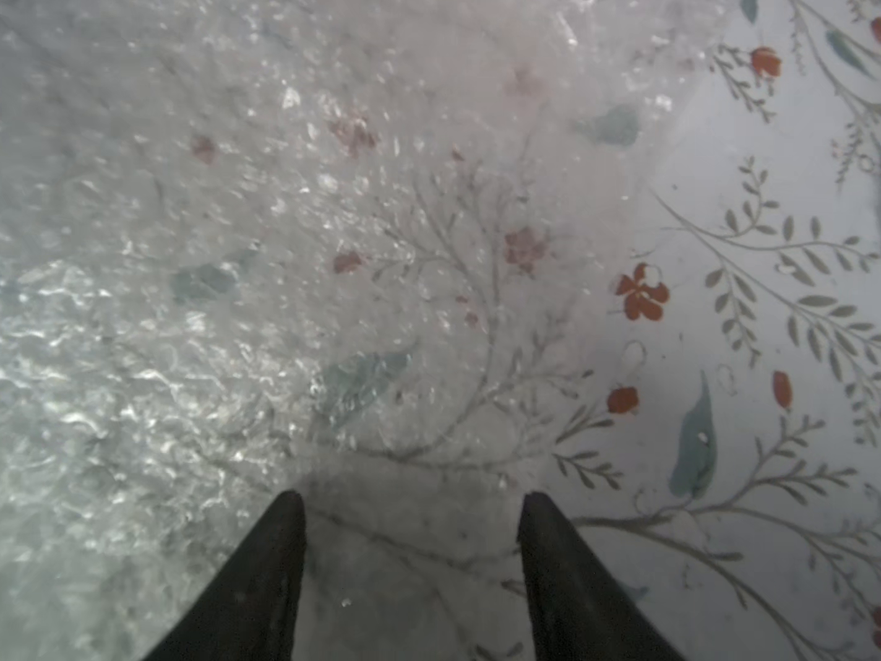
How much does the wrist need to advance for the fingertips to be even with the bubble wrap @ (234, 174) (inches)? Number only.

2.1

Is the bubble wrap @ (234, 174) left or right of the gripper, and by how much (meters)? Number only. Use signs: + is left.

0.051

